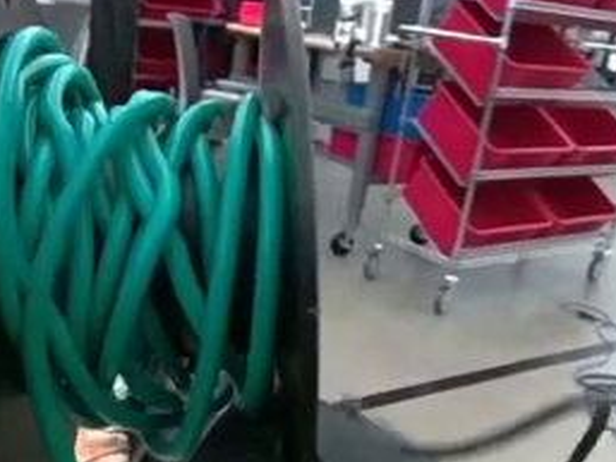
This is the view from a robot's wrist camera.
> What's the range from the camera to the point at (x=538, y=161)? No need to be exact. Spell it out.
Three hundred thirty-five centimetres
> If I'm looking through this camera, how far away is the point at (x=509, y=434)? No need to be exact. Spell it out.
Two hundred thirty-nine centimetres
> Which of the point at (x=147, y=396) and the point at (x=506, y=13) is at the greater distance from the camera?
The point at (x=506, y=13)
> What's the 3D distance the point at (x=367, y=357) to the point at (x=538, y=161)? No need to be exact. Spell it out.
One hundred eighteen centimetres
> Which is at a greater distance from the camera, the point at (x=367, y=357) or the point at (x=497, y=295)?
The point at (x=497, y=295)
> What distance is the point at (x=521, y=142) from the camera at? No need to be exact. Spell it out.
Three hundred thirty-six centimetres
